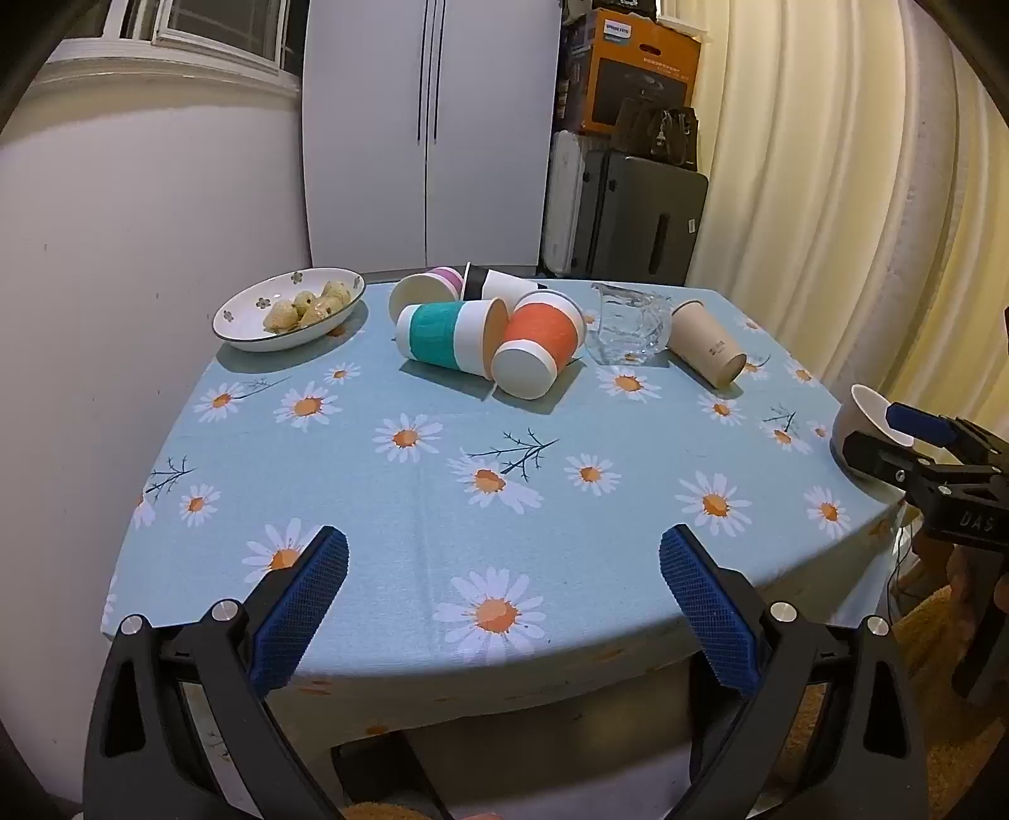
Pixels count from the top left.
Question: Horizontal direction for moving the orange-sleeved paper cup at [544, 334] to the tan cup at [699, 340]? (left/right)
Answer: Right

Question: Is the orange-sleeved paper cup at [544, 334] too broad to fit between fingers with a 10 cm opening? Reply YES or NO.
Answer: NO

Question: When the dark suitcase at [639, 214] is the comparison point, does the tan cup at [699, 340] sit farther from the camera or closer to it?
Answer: Closer

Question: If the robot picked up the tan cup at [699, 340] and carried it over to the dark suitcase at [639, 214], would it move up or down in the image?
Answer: Up

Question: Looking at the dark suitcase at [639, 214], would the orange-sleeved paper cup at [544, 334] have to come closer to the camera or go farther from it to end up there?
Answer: Farther

